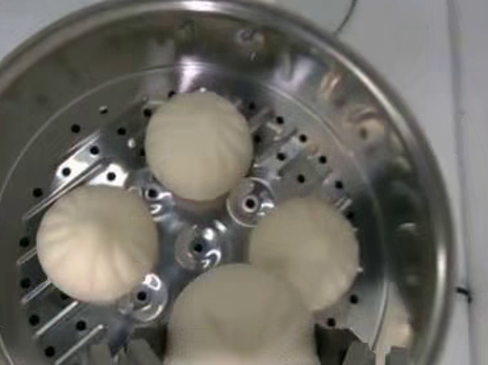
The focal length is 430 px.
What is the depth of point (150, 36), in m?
0.291
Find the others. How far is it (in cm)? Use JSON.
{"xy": [199, 142], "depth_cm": 27.6}
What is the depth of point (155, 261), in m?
0.279
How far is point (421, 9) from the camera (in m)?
0.564
